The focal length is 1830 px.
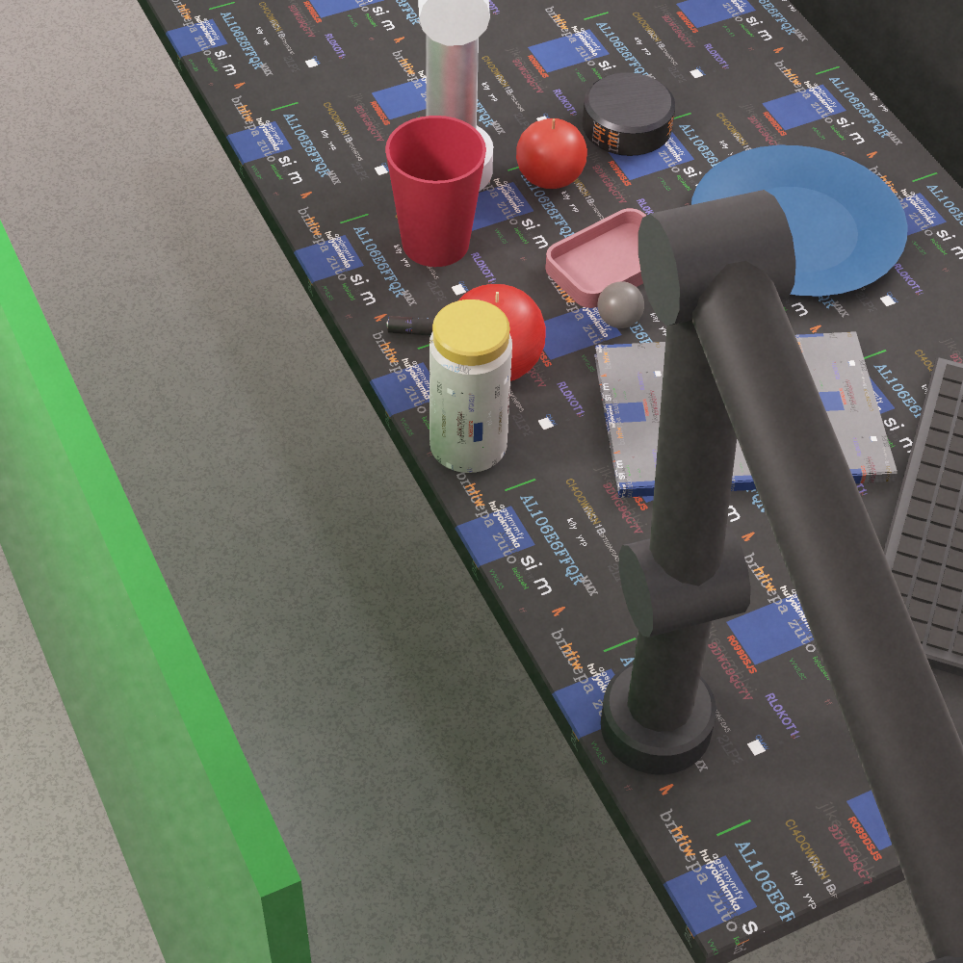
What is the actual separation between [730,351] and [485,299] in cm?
55.7

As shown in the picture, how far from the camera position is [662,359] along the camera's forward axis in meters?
1.534

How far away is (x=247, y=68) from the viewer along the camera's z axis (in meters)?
1.772

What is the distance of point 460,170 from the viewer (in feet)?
5.242

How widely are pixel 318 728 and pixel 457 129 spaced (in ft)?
2.885

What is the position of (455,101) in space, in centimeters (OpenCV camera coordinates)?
(-2.2, -33.0, 159.3)

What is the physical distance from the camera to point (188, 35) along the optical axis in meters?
1.802

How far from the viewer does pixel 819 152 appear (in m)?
1.691

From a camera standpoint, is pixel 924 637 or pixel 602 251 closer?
pixel 924 637

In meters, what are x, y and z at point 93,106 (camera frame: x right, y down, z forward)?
(-0.608, -0.589, 2.876)

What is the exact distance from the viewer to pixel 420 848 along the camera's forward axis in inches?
82.57

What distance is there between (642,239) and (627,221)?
2.151 ft

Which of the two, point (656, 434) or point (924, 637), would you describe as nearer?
point (924, 637)

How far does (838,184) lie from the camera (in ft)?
5.496

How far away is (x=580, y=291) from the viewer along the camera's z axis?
5.167 feet

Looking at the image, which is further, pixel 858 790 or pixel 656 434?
pixel 656 434

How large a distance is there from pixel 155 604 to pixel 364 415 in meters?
1.566
